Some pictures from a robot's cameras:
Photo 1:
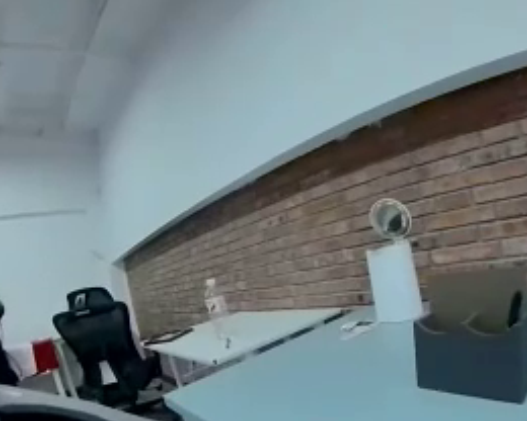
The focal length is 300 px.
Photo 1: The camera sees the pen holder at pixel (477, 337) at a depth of 11.0 inches.
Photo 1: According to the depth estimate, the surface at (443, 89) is 31.0 inches from the camera.
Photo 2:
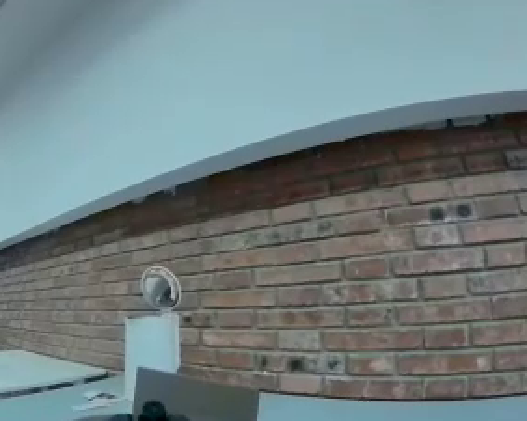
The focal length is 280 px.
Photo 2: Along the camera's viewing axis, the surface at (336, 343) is 26.2 inches out.
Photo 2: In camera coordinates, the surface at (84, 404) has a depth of 16.6 inches.
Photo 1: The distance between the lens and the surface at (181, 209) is 75.2 inches.
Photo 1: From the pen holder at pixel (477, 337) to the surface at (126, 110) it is 120.8 inches.
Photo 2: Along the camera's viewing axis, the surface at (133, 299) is 34.3 inches out.
